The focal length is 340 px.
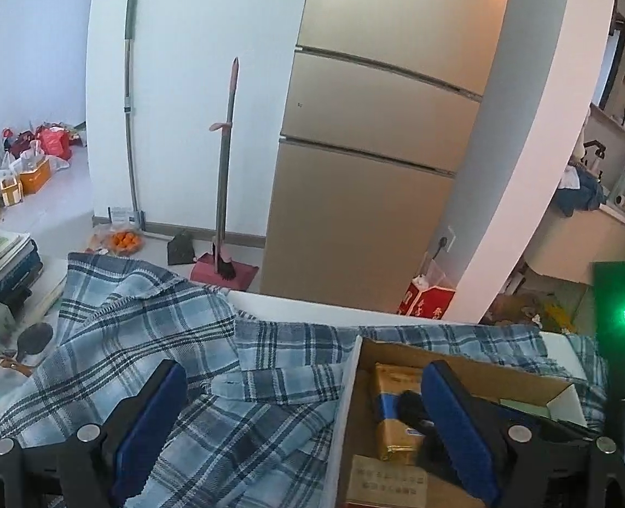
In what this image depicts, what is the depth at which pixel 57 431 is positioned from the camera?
13.7 cm

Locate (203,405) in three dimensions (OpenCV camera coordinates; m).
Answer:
(-0.079, 0.108, 0.216)

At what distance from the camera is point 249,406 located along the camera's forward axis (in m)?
0.23

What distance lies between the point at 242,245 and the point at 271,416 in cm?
142.8

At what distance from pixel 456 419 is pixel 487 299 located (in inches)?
57.95

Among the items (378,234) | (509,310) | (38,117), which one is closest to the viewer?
(378,234)

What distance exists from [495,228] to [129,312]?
4.016ft

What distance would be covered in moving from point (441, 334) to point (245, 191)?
129.4cm

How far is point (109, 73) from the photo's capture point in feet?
3.65

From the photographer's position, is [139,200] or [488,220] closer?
[488,220]

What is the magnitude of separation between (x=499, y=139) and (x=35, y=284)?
1362 mm

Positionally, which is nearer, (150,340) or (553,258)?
(150,340)

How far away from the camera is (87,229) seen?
1.50 metres

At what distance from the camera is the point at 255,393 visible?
240 millimetres

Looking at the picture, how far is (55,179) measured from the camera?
185.0 cm

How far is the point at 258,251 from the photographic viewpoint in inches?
62.64

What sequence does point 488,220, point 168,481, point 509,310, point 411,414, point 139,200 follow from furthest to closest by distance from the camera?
point 509,310, point 139,200, point 488,220, point 411,414, point 168,481

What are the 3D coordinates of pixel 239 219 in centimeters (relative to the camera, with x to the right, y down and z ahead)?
(-34.8, -16.5, 158.1)

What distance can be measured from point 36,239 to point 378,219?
171.1cm

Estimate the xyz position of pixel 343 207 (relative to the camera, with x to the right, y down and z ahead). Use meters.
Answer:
(0.092, -0.136, 0.980)

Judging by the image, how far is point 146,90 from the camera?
1187 millimetres

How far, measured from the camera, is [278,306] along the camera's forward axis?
33.0 cm

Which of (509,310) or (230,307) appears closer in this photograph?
(230,307)
